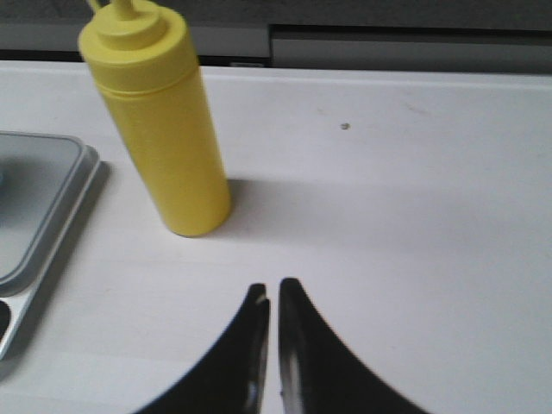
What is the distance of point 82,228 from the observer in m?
0.356

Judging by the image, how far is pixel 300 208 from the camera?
0.362 metres

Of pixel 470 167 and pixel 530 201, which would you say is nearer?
pixel 530 201

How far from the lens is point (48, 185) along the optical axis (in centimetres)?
34.0

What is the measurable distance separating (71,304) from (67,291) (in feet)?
0.039

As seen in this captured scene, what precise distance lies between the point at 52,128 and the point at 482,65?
46.3 centimetres

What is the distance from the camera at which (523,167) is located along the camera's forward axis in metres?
0.379

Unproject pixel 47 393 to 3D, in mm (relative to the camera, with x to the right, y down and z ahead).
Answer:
(-146, 127, 277)

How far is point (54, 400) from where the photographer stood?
0.899 feet

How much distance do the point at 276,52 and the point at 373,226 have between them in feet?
0.810

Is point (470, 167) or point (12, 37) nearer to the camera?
point (470, 167)

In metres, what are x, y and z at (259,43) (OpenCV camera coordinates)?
(-0.016, -0.173, 0.480)

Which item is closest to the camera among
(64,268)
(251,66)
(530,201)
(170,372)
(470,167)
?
(170,372)

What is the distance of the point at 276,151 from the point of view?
40.5cm

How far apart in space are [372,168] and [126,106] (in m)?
0.228

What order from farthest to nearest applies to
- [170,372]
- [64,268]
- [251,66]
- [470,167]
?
[251,66]
[470,167]
[64,268]
[170,372]

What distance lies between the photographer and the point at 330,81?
18.38 inches

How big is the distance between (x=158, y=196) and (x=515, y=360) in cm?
26.4

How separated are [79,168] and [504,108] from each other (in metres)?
0.403

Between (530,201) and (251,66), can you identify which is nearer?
(530,201)

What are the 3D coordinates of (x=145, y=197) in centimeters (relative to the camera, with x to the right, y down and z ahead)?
(-11.2, 0.0, 37.4)

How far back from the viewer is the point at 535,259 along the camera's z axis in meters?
0.323

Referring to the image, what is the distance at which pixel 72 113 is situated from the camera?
1.479 ft
